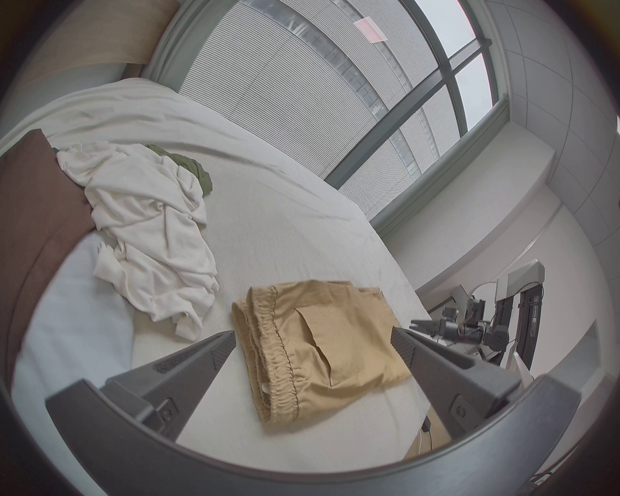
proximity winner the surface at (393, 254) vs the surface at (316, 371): surface at (316, 371)
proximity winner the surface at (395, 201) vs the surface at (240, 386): surface at (240, 386)
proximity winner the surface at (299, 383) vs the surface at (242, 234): surface at (299, 383)
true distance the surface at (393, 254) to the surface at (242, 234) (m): 1.982
